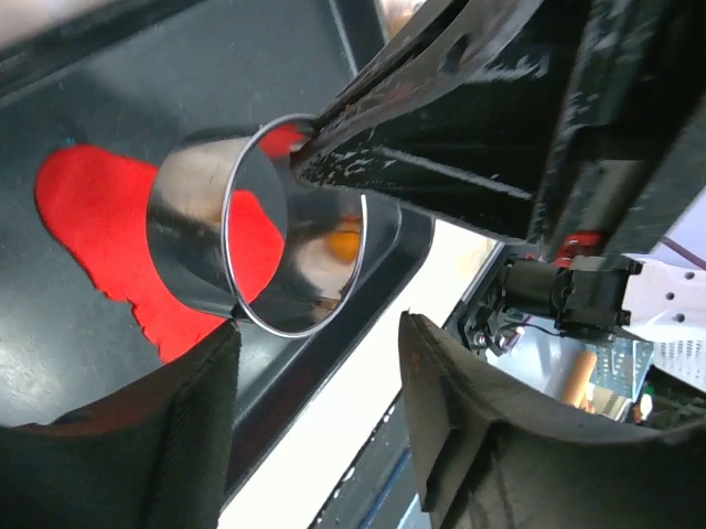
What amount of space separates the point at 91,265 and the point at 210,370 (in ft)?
0.46

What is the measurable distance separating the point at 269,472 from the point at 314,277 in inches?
7.90

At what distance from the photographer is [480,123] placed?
127 millimetres

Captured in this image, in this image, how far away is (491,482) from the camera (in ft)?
0.24

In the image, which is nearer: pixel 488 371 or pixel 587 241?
pixel 488 371

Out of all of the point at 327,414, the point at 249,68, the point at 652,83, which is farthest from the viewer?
the point at 327,414

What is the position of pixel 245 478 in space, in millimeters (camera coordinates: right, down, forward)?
(-63, 125, 273)

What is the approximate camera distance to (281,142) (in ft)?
0.49

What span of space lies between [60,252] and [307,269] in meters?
0.11

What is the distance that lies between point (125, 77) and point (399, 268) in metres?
0.23

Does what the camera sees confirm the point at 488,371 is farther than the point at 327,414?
No

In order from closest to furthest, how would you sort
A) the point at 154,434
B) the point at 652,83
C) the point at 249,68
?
the point at 154,434, the point at 652,83, the point at 249,68

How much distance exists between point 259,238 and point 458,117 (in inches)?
7.00

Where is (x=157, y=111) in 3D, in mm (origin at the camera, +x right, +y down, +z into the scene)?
(-94, -73, 223)

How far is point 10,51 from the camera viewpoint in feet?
0.51

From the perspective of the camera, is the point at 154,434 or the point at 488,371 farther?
the point at 488,371

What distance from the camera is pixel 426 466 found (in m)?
0.11

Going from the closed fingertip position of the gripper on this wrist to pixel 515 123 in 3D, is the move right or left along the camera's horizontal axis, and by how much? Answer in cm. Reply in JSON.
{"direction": "right", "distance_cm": 5.0}

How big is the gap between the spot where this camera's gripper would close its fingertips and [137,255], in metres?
0.12

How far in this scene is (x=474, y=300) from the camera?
51.4 cm

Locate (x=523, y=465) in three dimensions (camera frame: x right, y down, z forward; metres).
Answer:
(0.022, 0.026, 0.063)

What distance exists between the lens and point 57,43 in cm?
17.0

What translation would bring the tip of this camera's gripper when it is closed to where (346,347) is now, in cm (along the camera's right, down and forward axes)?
(0.4, 3.8, 18.0)

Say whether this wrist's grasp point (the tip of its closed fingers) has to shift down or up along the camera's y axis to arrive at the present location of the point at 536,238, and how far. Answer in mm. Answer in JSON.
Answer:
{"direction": "up", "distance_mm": 27}

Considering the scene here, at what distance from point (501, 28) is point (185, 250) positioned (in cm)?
9.8

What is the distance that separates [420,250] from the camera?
38.3cm

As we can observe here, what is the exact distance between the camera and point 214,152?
133mm
